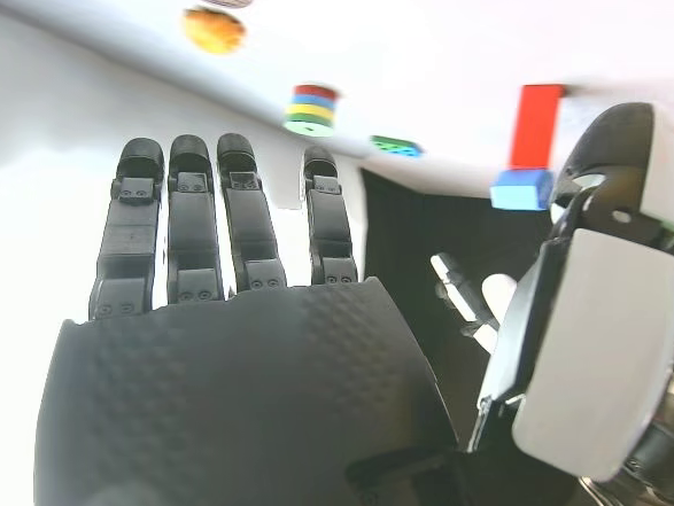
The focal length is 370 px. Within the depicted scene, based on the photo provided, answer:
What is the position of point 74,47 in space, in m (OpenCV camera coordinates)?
(-0.248, -0.194, 0.338)

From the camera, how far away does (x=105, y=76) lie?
0.36 meters

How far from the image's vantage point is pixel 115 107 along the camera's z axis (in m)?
0.38

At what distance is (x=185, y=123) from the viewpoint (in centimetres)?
45.1

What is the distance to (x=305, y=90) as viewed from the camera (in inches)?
14.13

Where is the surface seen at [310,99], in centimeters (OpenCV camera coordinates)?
(-2.5, -14.7, 35.6)

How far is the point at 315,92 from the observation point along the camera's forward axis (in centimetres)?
35.9

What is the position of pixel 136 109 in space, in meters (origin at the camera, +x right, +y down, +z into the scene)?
(-0.218, -0.156, 0.397)

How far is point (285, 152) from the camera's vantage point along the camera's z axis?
60.2 cm

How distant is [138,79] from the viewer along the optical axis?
39.3 cm

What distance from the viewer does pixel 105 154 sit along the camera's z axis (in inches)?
14.62

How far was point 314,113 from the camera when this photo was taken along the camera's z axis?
35.7cm
